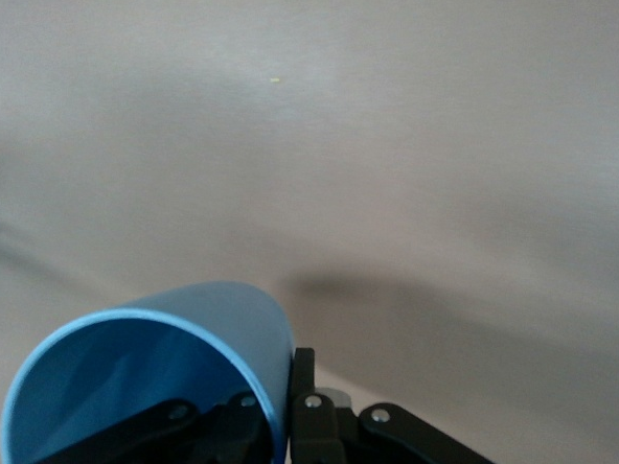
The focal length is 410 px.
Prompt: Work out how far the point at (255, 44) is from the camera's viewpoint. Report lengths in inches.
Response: That's 9.3 in.

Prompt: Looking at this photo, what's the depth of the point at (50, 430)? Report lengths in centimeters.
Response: Its depth is about 12.7 cm.

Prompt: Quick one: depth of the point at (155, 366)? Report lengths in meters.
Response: Roughly 0.177 m from the viewpoint.

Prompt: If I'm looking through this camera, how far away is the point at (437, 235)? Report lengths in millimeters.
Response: Estimated at 225 mm.

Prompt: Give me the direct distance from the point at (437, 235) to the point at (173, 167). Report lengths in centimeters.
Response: They're about 17.4 cm apart.

